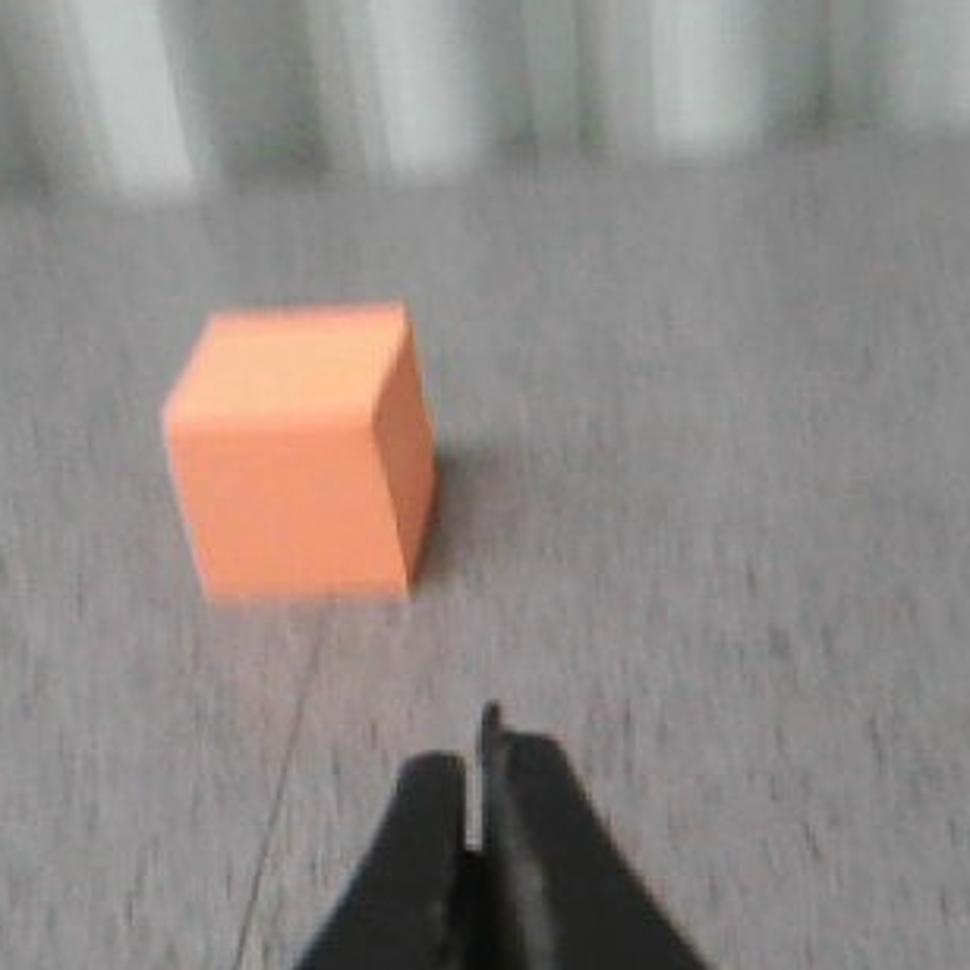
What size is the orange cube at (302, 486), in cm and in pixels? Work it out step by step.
Real span ≈ 8.5 cm
Edges: (292, 309), (308, 592)
Apparent span = √((308 - 292)² + (592 - 309)²) = 283 px
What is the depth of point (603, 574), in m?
0.436
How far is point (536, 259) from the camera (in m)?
0.616
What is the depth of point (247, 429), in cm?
41.6
